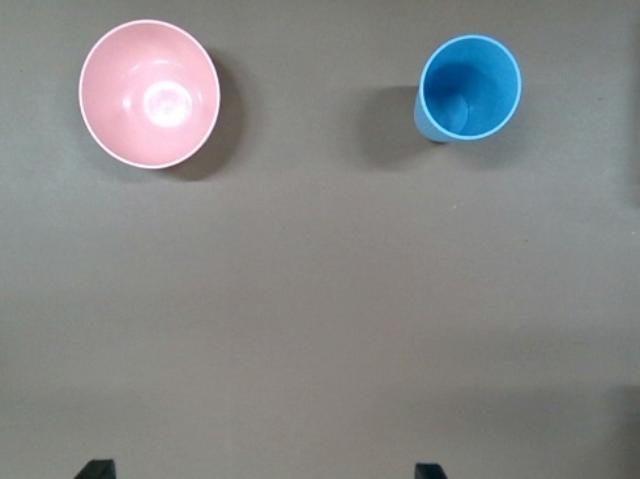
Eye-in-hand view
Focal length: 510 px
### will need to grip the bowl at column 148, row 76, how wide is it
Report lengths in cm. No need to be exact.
roughly 13 cm

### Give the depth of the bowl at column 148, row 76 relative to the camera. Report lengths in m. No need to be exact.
Looks like 0.51 m.

